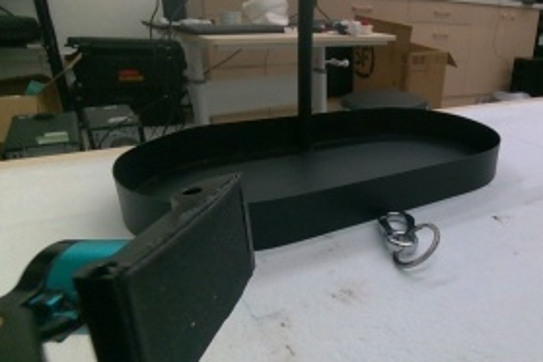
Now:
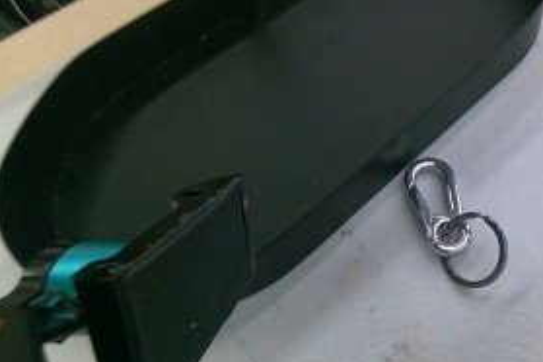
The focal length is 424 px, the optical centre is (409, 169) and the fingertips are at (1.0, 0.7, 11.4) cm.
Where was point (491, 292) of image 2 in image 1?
[424, 277]
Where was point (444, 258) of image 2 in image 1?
[394, 253]
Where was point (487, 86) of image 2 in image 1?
[449, 189]
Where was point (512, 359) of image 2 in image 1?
[431, 310]
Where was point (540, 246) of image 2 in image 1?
[467, 262]
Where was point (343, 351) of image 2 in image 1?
[301, 286]
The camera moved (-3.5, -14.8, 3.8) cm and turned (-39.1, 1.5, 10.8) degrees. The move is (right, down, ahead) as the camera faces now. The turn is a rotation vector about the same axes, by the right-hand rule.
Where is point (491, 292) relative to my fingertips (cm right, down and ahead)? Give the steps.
In image 1: (424, 277)
Lens distortion: small
Corrected for the turn = (424, 277) rotated by (39.1, -1.5, -10.8) degrees = (405, -29)
Disparity in y = -29 - 292 = -321 px
Pixels from centre = -29 - 169 = -198 px
Depth = (focal length * move down - pixels from centre * move ahead) / disparity = (424 * (-14.8) - (-198) * 3.8) / (-321) = (-6275.2 - (-752.4)) / (-321) = -5522.8 / (-321) = 17.2 cm
Right of the camera = (x - centre x) * depth / focal length = (491 - 409) * 17.2 / 424 = 3.3 cm
Down from the camera = (y - centre y) * depth / focal length = (292 - 169) * 17.2 / 424 = 5.0 cm
Offset = (right, down, depth) - fingertips = (3.3, 5.0, 17.2) - (1.0, 0.7, 11.4) = (2.3, 4.3, 5.8) cm
Between the fingers? no
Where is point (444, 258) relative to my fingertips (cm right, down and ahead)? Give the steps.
In image 1: (394, 253)
Lens distortion: small
Corrected for the turn = (394, 253) rotated by (39.1, -1.5, -10.8) degrees = (368, -51)
Disparity in y = -51 - 258 = -309 px
Pixels from centre = -51 - 169 = -220 px
Depth = (focal length * move down - pixels from centre * move ahead) / disparity = (424 * (-14.8) - (-220) * 3.8) / (-309) = (-6275.2 - (-836)) / (-309) = -5439.2 / (-309) = 17.6 cm
Right of the camera = (x - centre x) * depth / focal length = (444 - 409) * 17.6 / 424 = 1.5 cm
Down from the camera = (y - centre y) * depth / focal length = (258 - 169) * 17.6 / 424 = 3.7 cm
Offset = (right, down, depth) - fingertips = (1.5, 3.7, 17.6) - (1.0, 0.7, 11.4) = (0.5, 3.0, 6.2) cm
Between the fingers? no
